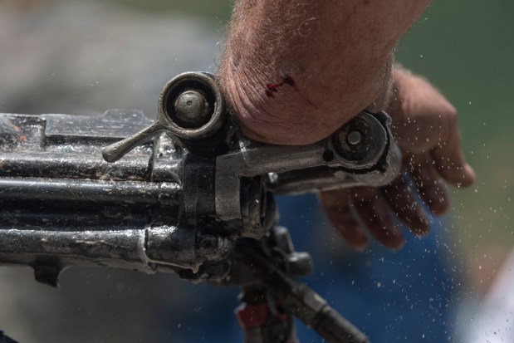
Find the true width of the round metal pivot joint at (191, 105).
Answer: ~1.8 inches
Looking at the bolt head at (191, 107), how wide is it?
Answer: ~0.9 inches
